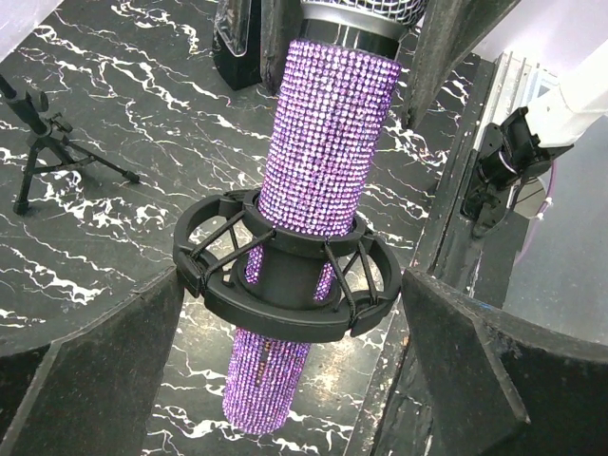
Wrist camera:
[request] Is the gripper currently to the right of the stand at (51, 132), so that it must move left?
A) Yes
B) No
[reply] A
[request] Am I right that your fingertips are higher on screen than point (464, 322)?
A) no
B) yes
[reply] B
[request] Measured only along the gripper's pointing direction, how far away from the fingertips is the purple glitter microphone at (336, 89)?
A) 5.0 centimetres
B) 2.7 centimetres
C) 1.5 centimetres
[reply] B
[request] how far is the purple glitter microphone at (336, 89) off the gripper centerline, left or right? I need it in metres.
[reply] 0.014 metres to the right
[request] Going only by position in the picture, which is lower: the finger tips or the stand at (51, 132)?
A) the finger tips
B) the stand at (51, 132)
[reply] A
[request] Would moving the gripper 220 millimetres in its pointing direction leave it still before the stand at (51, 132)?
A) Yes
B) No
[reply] A
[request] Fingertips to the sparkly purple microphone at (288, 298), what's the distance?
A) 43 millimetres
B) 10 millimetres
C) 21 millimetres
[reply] B
